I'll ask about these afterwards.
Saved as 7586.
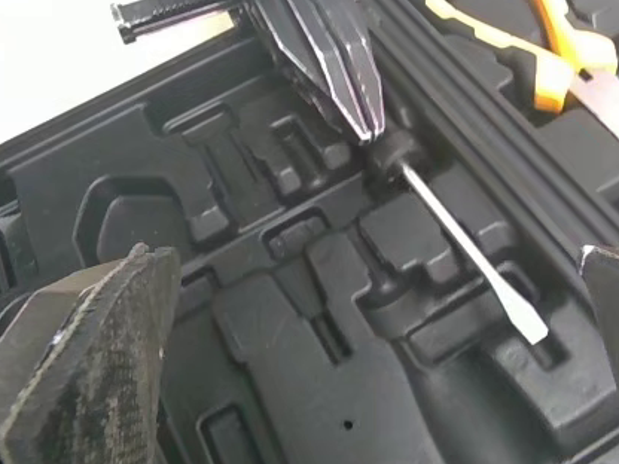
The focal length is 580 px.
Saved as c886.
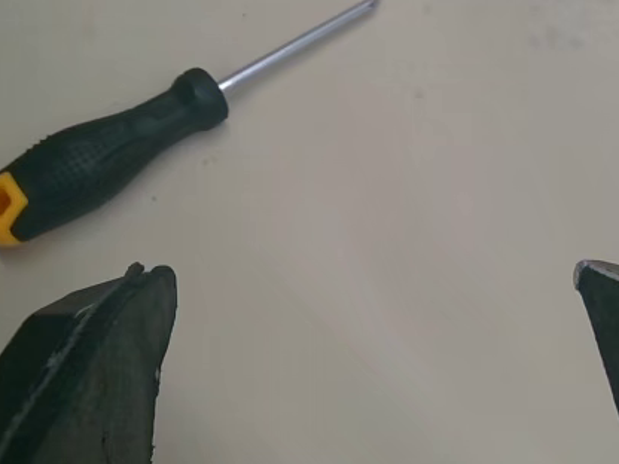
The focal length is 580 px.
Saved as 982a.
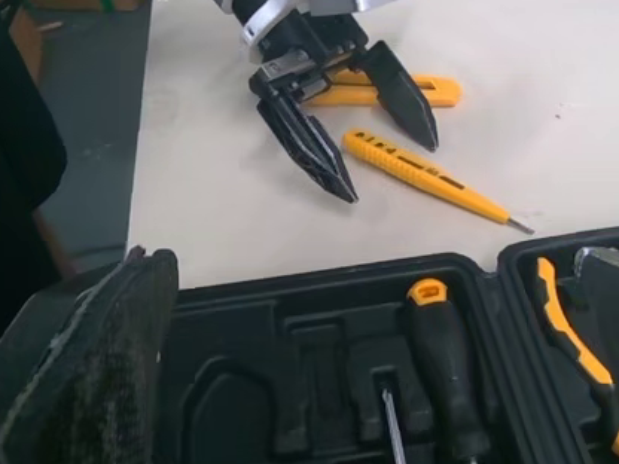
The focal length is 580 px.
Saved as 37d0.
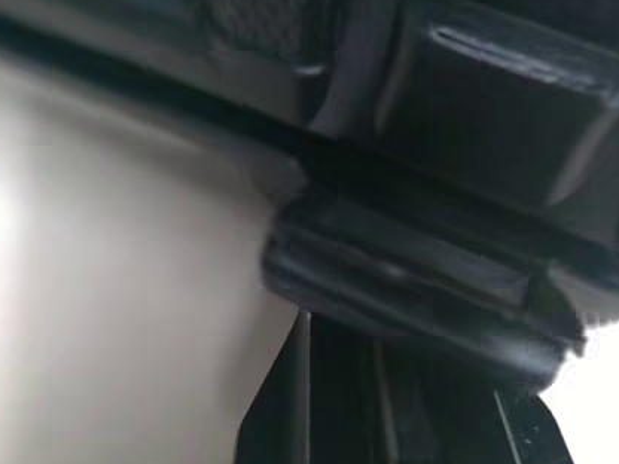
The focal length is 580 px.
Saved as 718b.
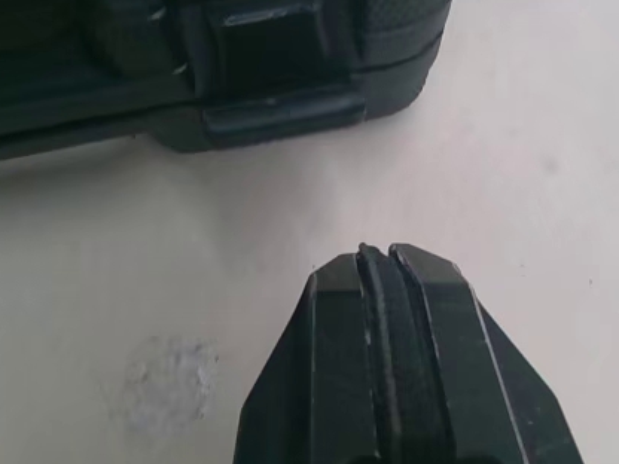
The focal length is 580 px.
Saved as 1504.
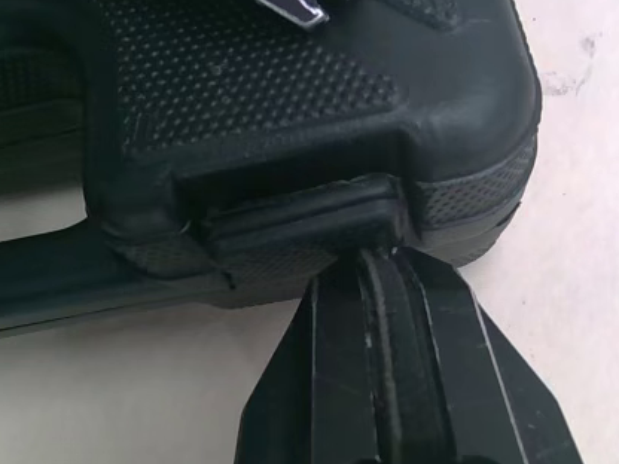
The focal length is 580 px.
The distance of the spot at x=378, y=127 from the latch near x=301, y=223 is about 2 centimetres.
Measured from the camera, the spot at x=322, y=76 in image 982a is 35 centimetres away.
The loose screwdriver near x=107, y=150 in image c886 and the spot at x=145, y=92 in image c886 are 3 centimetres apart.
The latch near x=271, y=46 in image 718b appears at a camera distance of 11 centimetres.
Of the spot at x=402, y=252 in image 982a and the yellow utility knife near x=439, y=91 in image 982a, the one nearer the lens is the spot at x=402, y=252 in image 982a.
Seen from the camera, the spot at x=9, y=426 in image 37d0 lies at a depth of 9 centimetres.
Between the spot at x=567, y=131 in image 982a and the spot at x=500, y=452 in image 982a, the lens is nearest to the spot at x=500, y=452 in image 982a.
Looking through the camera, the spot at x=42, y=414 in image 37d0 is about 9 centimetres away.
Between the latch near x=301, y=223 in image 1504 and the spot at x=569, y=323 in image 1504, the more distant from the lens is the spot at x=569, y=323 in image 1504.
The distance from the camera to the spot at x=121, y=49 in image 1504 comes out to 9 centimetres.
